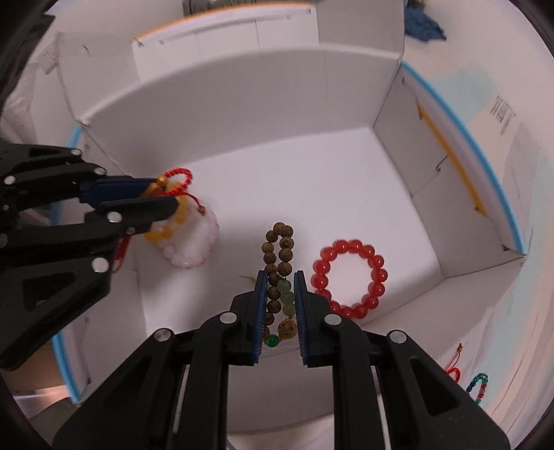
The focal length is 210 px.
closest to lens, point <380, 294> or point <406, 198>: point <380, 294>
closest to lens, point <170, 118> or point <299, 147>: point <170, 118>
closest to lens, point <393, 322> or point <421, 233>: point <393, 322>
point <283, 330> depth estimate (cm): 11
